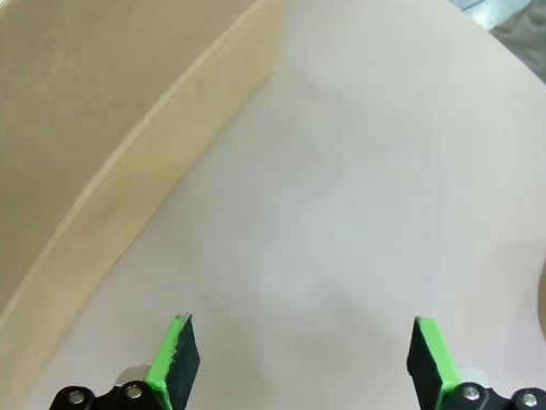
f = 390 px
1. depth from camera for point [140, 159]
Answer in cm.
Maybe 17.5 centimetres.
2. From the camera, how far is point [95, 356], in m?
Roughly 0.230 metres.
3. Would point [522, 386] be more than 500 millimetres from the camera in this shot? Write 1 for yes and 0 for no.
0
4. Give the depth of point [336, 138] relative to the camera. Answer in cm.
Looks like 27.2 centimetres.
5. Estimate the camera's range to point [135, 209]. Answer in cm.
It's roughly 21.3 centimetres from the lens.
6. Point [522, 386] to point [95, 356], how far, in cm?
~32.3 centimetres
